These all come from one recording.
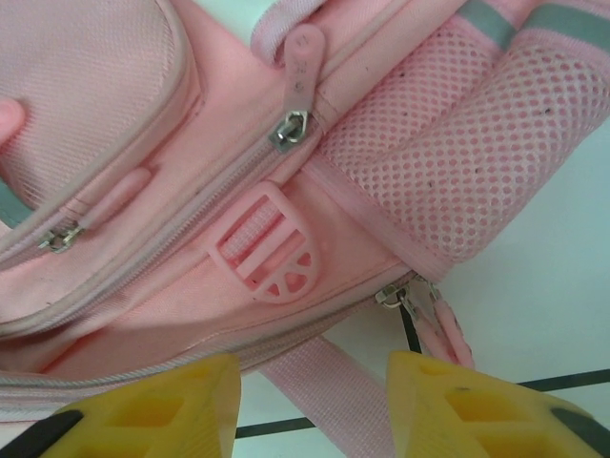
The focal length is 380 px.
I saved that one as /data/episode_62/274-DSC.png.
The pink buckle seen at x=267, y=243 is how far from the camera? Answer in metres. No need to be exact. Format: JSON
{"estimate_m": 0.13}
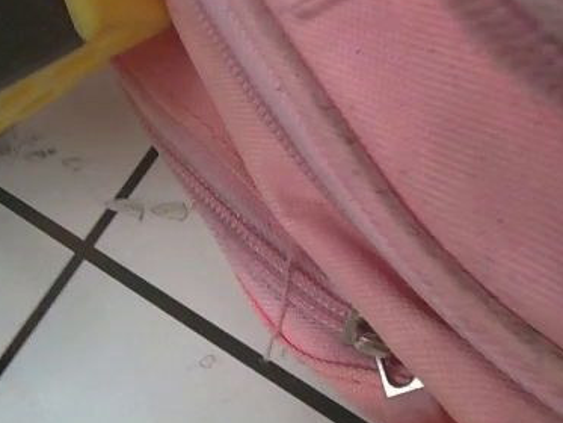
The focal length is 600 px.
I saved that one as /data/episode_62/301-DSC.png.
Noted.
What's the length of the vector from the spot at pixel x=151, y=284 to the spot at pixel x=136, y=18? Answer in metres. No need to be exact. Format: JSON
{"estimate_m": 0.07}
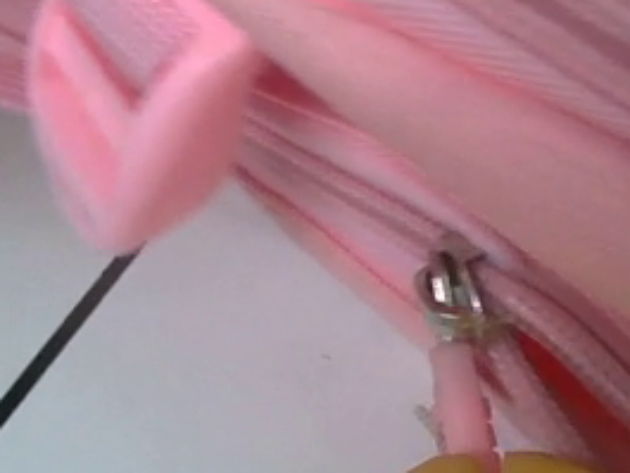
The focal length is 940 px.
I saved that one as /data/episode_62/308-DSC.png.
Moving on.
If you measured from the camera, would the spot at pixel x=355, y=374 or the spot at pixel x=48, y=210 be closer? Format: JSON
{"estimate": "spot at pixel x=355, y=374"}
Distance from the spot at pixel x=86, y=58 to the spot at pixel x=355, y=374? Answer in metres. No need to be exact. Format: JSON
{"estimate_m": 0.08}
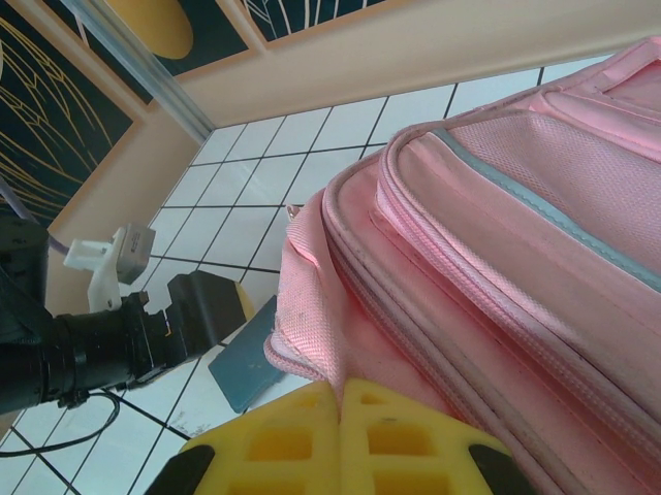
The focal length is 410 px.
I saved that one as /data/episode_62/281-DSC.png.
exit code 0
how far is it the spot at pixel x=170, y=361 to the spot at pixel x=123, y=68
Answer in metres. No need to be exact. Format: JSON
{"estimate_m": 0.66}
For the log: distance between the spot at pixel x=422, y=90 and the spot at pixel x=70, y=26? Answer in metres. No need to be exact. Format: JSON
{"estimate_m": 0.58}
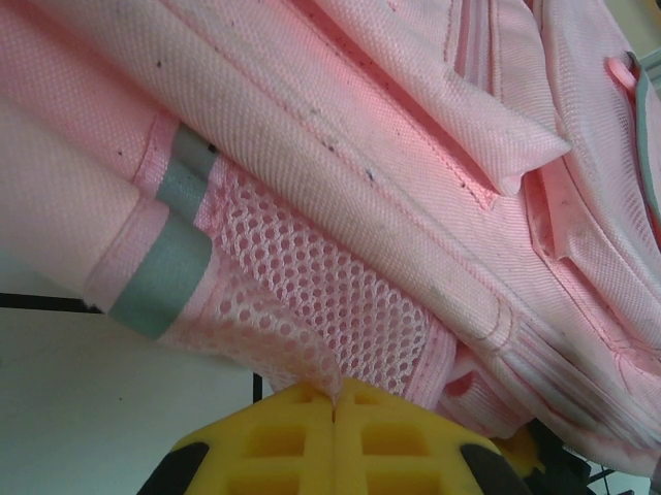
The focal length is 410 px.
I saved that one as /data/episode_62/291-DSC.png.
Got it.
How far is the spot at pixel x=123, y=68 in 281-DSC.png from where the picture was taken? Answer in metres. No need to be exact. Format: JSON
{"estimate_m": 0.73}
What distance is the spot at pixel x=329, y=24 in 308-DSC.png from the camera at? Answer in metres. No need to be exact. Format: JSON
{"estimate_m": 0.08}
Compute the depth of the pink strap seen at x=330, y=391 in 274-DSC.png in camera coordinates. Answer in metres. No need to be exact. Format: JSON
{"estimate_m": 0.14}
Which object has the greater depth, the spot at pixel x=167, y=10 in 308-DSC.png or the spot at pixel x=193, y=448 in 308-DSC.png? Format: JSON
{"estimate": "spot at pixel x=193, y=448 in 308-DSC.png"}
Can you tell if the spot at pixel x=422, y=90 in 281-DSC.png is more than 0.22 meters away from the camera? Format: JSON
{"estimate": true}
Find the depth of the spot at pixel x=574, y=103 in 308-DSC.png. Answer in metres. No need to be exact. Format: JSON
{"estimate_m": 0.07}
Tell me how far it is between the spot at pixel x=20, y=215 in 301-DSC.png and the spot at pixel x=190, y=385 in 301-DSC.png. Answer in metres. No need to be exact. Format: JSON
{"estimate_m": 0.07}
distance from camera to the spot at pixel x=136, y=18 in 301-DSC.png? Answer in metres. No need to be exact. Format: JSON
{"estimate_m": 0.11}
